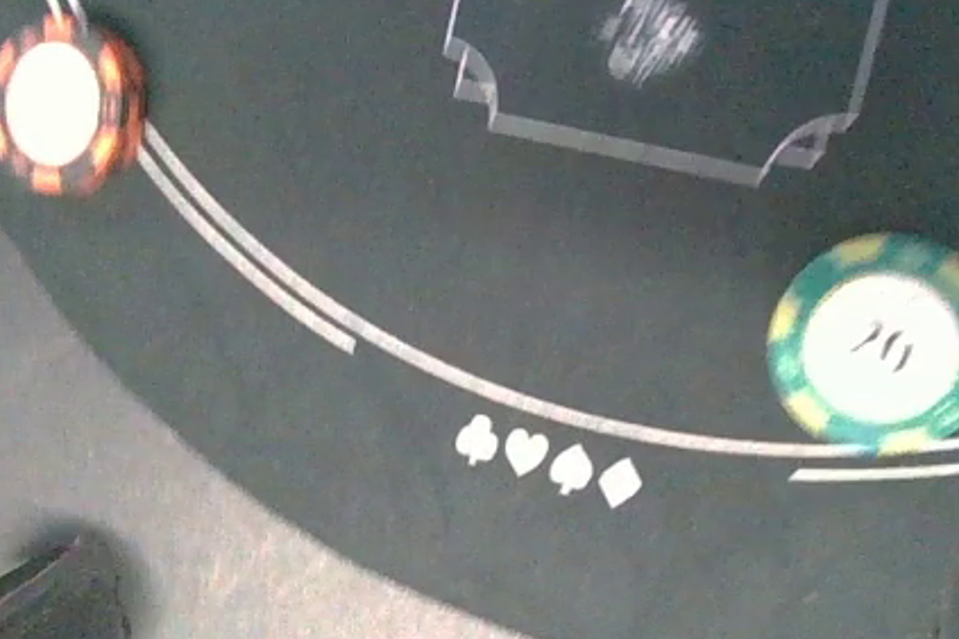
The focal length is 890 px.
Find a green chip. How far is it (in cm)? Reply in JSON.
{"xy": [885, 341], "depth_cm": 16.4}
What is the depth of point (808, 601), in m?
0.179
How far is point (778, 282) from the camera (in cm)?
17.8
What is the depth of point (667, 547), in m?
0.186
